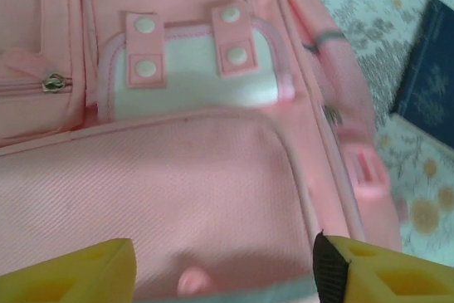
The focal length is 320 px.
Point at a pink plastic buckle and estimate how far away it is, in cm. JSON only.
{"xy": [145, 28], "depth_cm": 21.5}
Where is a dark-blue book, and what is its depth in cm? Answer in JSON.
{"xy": [440, 95], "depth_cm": 37.6}
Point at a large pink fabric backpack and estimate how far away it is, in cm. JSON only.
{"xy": [160, 91], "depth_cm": 20.2}
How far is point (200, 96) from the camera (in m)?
0.199
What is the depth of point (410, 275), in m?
0.071
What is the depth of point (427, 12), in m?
0.407
